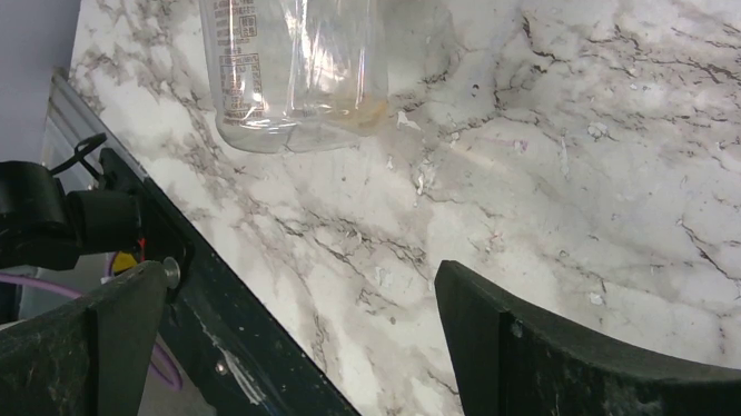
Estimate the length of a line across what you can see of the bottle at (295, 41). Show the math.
True span: about 6.1 cm
Endpoints: (206, 49), (382, 34)
Span in the image = sqrt((382 - 206)^2 + (49 - 34)^2) = 177 px
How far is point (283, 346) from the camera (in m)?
0.36
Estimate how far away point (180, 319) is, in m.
0.45
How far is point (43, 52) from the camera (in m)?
0.62
